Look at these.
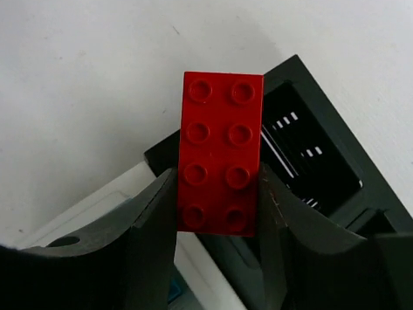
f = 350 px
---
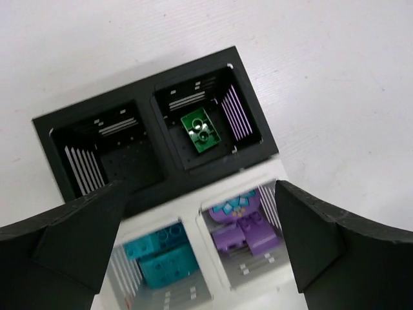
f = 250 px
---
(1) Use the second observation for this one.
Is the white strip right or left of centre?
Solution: Left.
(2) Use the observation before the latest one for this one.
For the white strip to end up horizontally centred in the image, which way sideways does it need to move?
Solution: Left.
